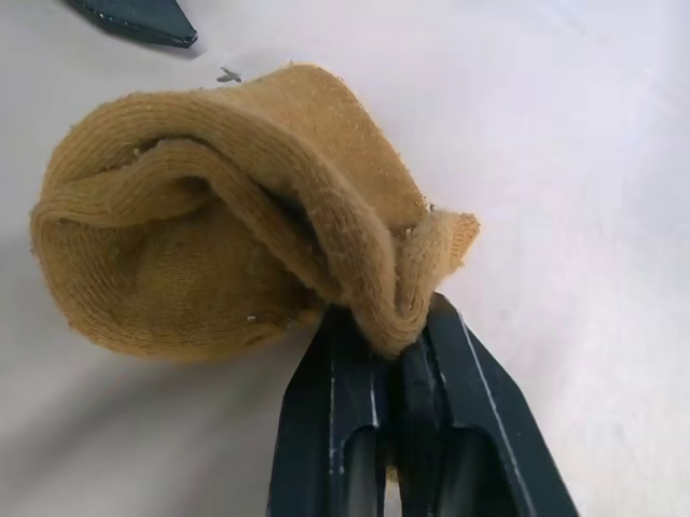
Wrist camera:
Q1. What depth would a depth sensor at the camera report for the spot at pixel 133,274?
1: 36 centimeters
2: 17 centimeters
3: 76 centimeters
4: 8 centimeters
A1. 4: 8 centimeters

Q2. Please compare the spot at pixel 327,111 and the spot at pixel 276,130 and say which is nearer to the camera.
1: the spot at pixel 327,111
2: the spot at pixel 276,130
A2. 2: the spot at pixel 276,130

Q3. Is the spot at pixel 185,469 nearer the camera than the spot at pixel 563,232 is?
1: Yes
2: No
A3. 1: Yes

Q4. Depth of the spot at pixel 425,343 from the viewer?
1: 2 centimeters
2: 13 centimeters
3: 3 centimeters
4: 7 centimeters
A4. 4: 7 centimeters

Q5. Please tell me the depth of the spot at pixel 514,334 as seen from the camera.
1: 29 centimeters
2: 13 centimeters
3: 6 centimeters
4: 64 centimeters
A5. 2: 13 centimeters

